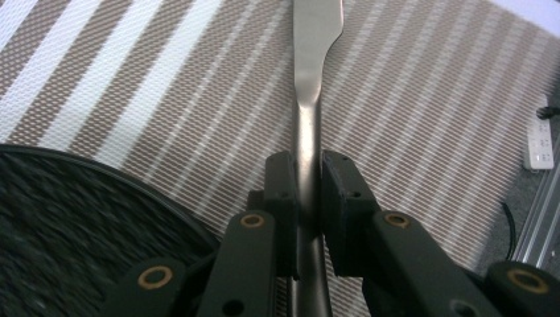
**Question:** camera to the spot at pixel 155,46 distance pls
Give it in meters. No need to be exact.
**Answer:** 0.12 meters

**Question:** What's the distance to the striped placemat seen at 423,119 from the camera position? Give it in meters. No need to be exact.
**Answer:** 0.13 meters

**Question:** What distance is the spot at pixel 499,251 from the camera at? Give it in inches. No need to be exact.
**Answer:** 5 inches

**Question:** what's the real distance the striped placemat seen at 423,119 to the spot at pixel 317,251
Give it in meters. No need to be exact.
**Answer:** 0.08 meters

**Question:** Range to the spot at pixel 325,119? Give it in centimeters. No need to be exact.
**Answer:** 13 centimeters

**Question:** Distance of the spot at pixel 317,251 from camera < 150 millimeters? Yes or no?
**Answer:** yes

